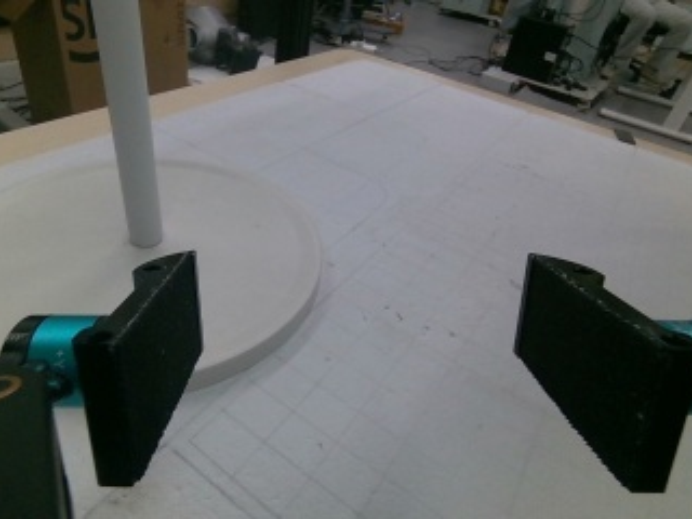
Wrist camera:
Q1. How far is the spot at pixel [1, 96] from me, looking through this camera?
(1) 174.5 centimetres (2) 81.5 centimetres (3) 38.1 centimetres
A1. (1) 174.5 centimetres

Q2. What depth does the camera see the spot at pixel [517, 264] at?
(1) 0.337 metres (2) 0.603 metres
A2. (1) 0.337 metres

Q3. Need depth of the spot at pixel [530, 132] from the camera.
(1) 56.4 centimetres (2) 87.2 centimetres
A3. (1) 56.4 centimetres

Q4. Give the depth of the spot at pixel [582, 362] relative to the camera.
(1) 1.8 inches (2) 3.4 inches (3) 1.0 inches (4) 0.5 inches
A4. (2) 3.4 inches

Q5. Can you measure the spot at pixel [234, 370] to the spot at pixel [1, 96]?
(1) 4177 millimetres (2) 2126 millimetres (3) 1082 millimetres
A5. (2) 2126 millimetres

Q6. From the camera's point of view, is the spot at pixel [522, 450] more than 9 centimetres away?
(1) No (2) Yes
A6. (2) Yes

